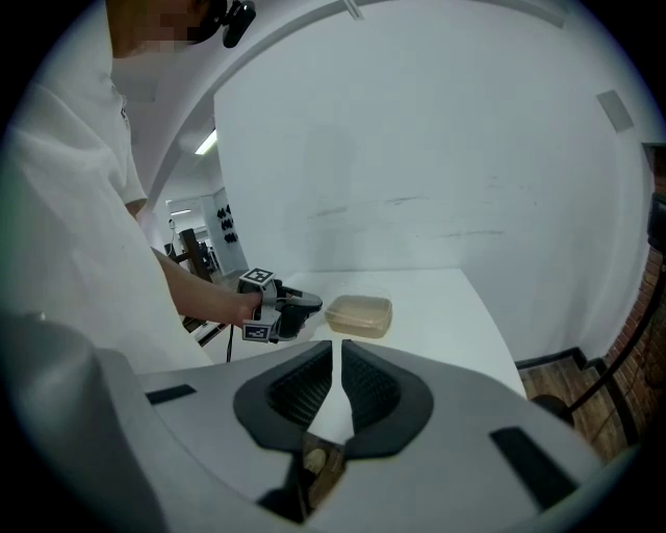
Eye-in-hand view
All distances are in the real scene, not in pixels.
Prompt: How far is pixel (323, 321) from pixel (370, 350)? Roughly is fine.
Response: 15 inches

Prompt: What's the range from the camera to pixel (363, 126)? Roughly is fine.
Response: 19 inches

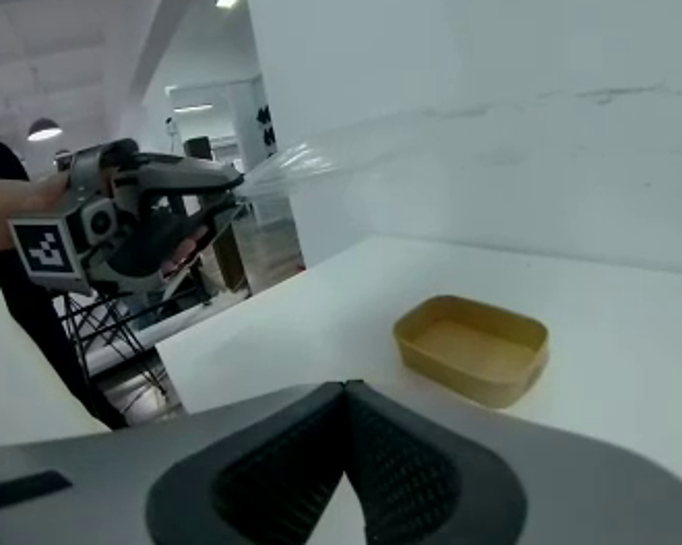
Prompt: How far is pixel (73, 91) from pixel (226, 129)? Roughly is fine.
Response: 97 inches

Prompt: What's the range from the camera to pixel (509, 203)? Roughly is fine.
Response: 22 inches

